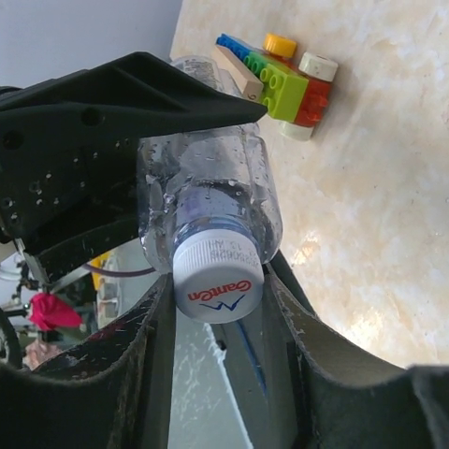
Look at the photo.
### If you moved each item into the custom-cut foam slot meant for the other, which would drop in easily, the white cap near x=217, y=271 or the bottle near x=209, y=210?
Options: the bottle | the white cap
the white cap

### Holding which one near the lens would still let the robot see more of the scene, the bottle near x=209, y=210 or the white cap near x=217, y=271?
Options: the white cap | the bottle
the white cap

